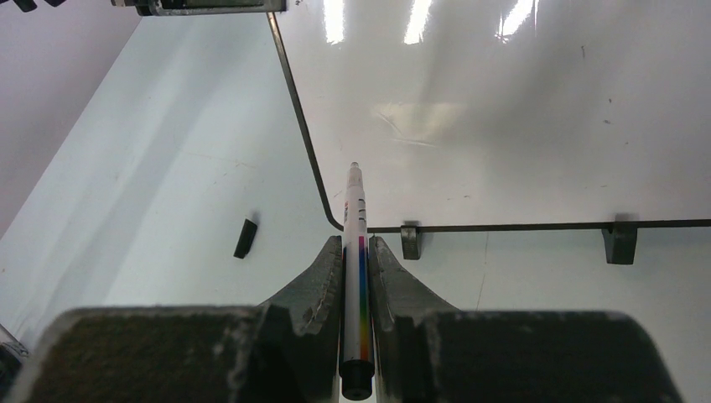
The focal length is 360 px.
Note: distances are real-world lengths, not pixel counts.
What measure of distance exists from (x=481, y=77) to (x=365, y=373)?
0.686 ft

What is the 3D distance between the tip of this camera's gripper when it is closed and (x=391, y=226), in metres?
0.177

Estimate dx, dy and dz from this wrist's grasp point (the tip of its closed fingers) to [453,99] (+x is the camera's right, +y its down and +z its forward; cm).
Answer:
(6.6, -8.9, 10.1)

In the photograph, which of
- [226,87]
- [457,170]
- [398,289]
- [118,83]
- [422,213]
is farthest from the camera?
[118,83]

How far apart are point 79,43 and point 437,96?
67.1 centimetres

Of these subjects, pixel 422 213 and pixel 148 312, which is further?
pixel 422 213

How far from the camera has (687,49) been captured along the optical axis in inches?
7.65

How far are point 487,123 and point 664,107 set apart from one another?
0.099 metres

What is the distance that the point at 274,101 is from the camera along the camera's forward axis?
0.447 meters

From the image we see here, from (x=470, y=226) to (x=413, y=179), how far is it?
0.063 metres

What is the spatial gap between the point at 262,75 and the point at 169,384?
48.8 centimetres

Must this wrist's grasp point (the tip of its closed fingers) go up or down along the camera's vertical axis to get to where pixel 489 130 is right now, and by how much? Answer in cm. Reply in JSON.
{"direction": "up", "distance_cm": 6.8}

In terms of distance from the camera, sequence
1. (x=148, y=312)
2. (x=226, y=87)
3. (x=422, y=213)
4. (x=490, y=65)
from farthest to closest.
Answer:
1. (x=226, y=87)
2. (x=422, y=213)
3. (x=490, y=65)
4. (x=148, y=312)

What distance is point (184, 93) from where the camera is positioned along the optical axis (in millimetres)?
514

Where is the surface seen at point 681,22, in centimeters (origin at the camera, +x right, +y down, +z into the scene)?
(17.1, -9.6, 19.0)

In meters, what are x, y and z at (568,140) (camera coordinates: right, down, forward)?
(0.140, -0.042, 0.239)

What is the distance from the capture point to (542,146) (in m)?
0.247

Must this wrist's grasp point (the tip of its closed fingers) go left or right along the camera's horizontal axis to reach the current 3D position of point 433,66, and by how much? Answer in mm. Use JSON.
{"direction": "right", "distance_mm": 51}

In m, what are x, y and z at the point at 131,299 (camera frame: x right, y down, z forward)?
(-0.264, 0.112, 0.415)

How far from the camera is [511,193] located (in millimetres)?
273

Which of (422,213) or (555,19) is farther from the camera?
(422,213)

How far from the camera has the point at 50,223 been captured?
51.7cm

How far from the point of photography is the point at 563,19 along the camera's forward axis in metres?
0.208

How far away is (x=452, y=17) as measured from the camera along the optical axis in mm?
227

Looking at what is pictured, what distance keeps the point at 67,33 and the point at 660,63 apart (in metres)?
0.789

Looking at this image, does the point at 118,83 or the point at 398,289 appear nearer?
the point at 398,289

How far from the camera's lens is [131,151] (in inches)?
20.11
